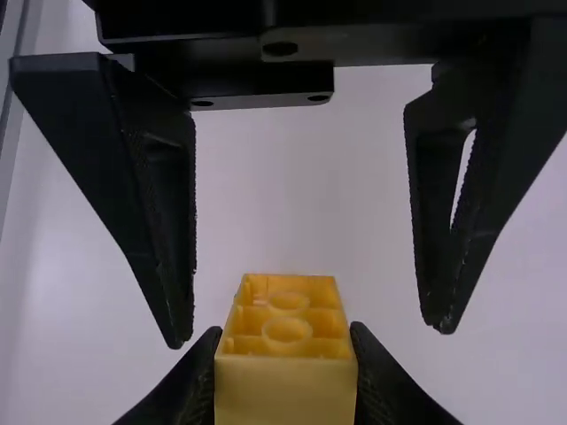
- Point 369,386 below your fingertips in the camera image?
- yes
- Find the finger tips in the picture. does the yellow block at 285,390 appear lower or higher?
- lower
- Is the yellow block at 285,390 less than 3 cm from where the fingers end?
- yes
